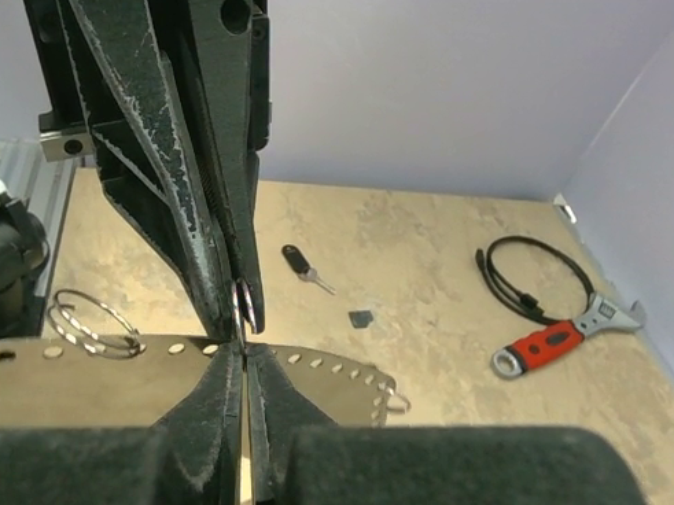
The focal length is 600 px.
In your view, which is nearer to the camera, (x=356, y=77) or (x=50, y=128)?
(x=50, y=128)

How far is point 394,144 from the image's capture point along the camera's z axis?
86.4 centimetres

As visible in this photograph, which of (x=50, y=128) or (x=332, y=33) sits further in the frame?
(x=332, y=33)

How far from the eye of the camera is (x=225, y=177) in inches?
5.81

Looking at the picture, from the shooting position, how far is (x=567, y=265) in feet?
2.837

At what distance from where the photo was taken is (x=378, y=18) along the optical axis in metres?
0.719

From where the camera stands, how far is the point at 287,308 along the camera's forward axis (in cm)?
67.7

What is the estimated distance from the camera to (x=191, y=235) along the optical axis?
0.473 feet

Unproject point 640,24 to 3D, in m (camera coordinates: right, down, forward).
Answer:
(0.384, -0.293, 0.806)

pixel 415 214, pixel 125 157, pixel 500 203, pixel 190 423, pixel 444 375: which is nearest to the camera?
pixel 190 423

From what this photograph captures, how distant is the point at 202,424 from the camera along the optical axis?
0.284 feet

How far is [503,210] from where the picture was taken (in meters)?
0.922

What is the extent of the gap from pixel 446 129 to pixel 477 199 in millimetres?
125

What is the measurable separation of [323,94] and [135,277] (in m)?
0.340

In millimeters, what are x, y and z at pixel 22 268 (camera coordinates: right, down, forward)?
(-274, 14, 489)

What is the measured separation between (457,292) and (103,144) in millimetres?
635

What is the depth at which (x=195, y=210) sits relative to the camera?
0.144 m

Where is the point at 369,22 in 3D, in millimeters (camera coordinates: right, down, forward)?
(38, -278, 721)

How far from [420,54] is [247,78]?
2.172ft

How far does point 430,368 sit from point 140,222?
0.536 meters

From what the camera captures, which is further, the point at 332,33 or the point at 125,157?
the point at 332,33

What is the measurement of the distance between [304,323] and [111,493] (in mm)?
641

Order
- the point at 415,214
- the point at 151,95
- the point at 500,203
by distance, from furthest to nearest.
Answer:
the point at 500,203, the point at 415,214, the point at 151,95
